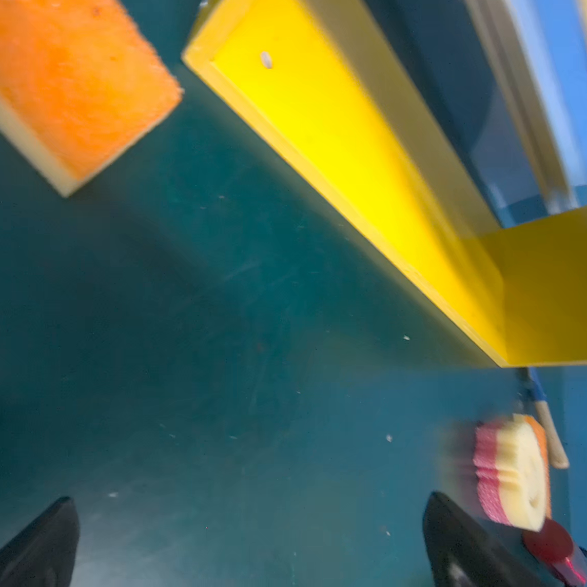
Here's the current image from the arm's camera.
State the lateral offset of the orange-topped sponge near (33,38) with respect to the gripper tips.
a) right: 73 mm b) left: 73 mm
b)
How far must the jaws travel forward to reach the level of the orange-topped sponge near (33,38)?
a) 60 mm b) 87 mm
b)
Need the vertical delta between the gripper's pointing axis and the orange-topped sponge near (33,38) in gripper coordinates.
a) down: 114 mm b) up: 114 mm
b)
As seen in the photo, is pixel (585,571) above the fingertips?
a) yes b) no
b)
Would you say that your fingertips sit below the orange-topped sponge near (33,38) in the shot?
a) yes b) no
a)
